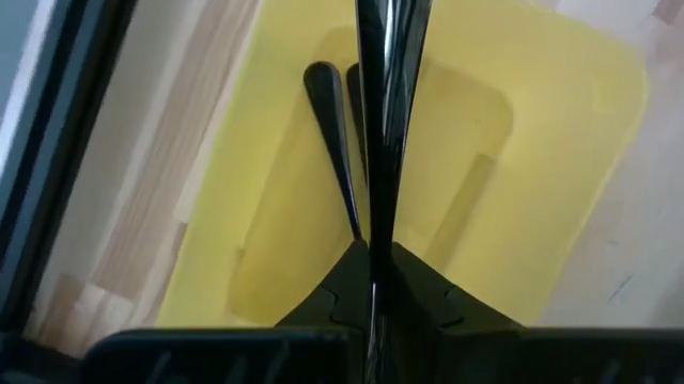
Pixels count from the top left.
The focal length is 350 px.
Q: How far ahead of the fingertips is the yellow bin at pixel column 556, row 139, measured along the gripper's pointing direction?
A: 8.3 centimetres along the approach axis.
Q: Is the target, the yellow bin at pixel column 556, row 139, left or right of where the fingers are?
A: Should be right.
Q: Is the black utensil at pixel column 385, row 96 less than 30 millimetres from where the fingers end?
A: no
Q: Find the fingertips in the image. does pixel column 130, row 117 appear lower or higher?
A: In the image, pixel column 130, row 117 appears higher than the fingertips.
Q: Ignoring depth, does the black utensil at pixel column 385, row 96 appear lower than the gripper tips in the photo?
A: No.
